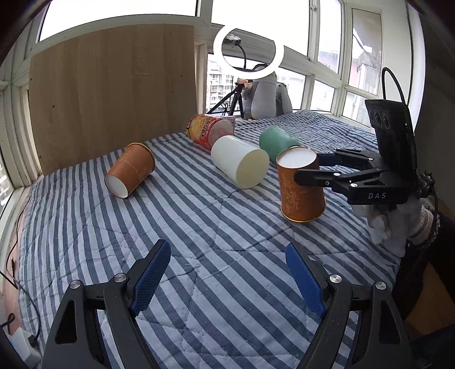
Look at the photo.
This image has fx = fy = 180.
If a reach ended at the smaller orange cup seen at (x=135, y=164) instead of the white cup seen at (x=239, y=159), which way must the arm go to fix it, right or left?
Right
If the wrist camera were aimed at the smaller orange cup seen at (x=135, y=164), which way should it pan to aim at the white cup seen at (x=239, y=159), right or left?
Right
